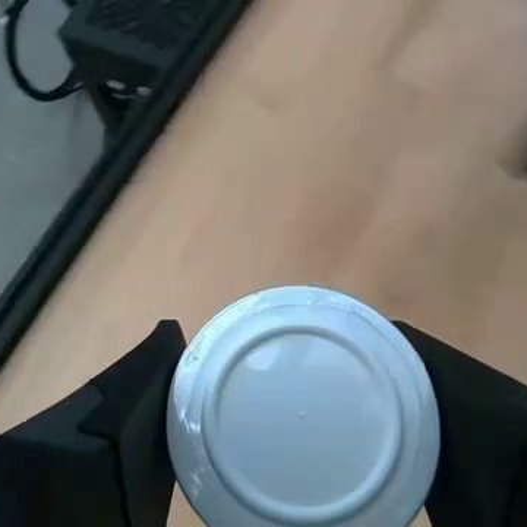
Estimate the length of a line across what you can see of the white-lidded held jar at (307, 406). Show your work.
True size ≈ 4.6 cm
Opposite edges: (167, 406), (438, 406)
Size in pixels = 438 - 167 = 271 px
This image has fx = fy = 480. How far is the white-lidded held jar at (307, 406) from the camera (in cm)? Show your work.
Depth = focal length * true size / size in pixels = 480 * 4.6 / 271 = 8.1 cm
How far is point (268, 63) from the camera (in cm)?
36.1
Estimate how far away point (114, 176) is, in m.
0.32
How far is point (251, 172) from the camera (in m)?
0.33
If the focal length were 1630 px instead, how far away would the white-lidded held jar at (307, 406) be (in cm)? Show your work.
Depth = focal length * true size / size in pixels = 1630 * 4.6 / 271 = 27.7 cm
